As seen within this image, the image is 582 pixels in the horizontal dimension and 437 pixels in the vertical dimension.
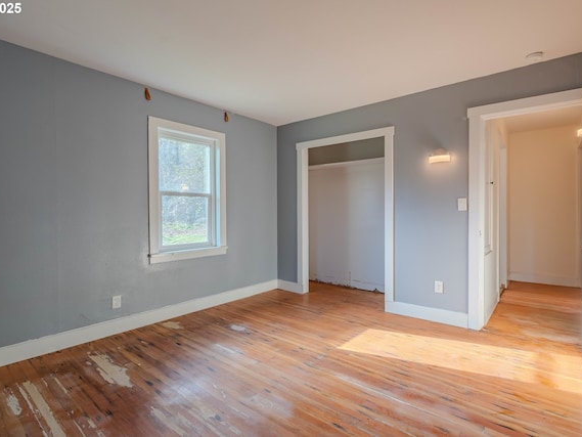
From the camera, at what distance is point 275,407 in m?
1.97

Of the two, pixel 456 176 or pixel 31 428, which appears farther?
pixel 456 176

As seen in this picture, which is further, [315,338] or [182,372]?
[315,338]

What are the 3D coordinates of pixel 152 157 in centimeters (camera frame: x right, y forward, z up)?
(-147, 348, 65)

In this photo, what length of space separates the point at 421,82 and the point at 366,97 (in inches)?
25.7

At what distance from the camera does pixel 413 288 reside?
11.9 feet

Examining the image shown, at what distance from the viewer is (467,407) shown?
75.0 inches

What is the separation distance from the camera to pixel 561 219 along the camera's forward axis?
5.02 m

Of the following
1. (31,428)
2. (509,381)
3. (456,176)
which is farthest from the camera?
(456,176)

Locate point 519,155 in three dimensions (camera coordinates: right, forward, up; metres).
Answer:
(3.85, 5.30, 1.07)

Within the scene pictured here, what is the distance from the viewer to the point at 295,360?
2588mm

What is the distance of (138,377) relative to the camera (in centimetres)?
237

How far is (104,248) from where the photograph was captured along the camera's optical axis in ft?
10.3

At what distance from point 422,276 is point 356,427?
2159 millimetres

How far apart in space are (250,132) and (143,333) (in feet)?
9.33

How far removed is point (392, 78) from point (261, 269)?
10.0 feet

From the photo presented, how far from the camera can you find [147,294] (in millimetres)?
3476

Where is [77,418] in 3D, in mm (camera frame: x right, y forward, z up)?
(-1241, 1917, -1160)

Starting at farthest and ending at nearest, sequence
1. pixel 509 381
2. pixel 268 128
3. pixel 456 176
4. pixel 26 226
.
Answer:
1. pixel 268 128
2. pixel 456 176
3. pixel 26 226
4. pixel 509 381

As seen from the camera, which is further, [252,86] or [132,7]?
[252,86]

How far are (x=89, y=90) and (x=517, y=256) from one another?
21.3 ft

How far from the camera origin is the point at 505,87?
9.76ft

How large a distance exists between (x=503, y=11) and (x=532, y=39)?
0.56 metres
